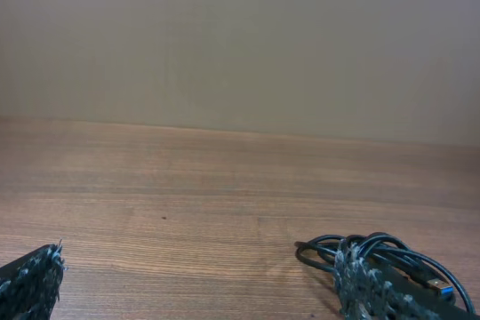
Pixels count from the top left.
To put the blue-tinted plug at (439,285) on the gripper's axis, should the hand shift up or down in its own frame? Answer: Down
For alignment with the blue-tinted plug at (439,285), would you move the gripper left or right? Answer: Right
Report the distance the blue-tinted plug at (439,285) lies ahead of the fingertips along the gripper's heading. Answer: Roughly 11.8 centimeters
